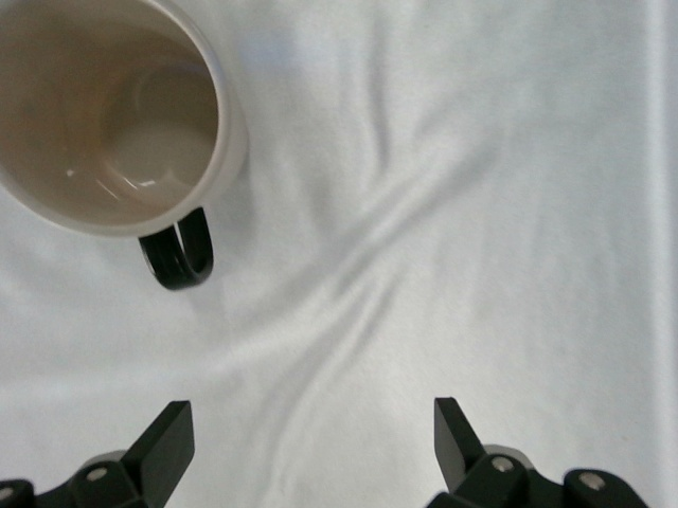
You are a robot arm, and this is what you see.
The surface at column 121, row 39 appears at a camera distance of 202 mm.
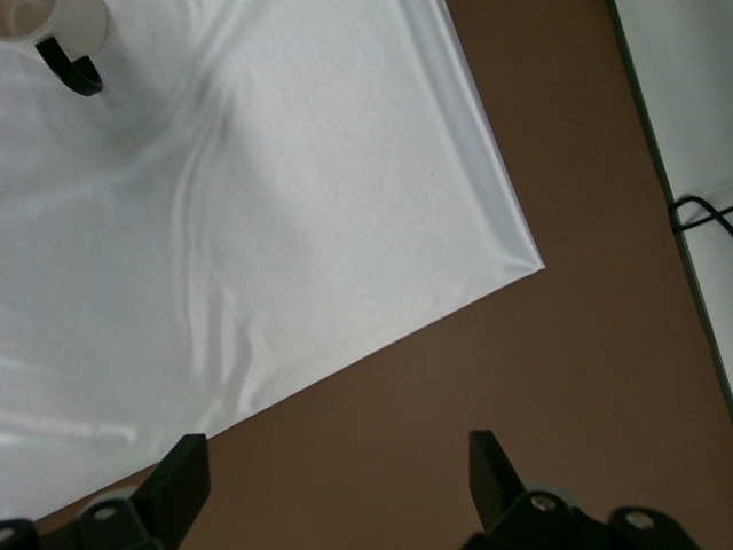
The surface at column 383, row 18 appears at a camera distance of 437 mm.
